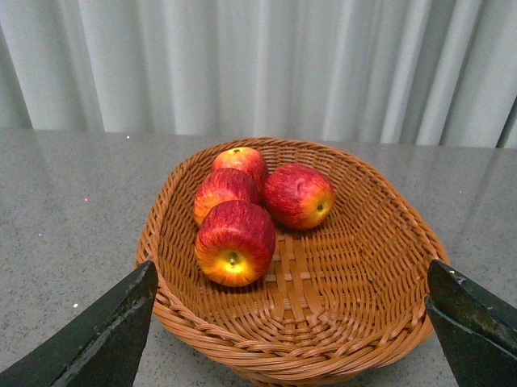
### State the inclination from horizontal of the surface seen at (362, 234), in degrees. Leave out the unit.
56

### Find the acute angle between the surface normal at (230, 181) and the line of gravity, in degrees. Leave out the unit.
12

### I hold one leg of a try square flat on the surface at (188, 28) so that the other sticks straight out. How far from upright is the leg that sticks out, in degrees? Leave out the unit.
90

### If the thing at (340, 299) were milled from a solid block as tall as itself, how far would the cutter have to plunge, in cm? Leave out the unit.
6.0

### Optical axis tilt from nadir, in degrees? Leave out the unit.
61

